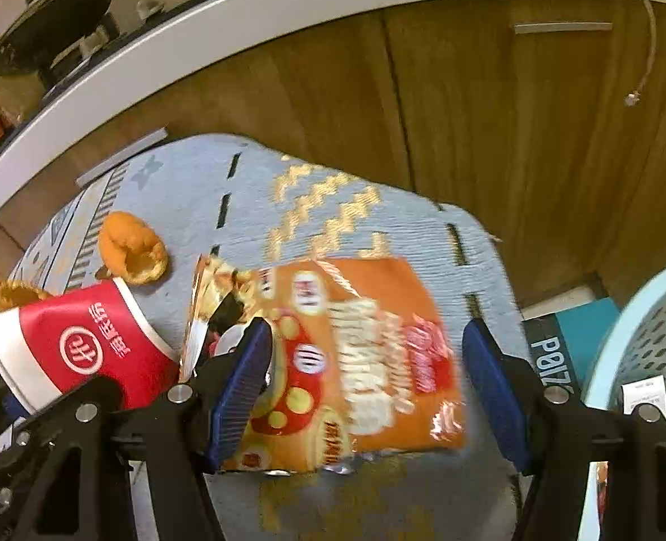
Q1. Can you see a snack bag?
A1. Yes.

